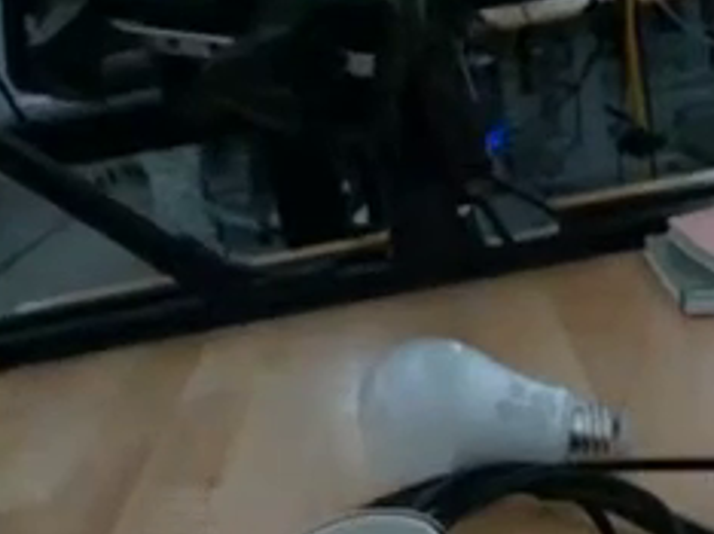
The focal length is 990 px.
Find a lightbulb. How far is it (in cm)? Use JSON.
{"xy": [456, 413], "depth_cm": 37.5}
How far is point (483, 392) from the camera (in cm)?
37.7
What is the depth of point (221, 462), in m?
0.485
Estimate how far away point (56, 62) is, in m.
0.455
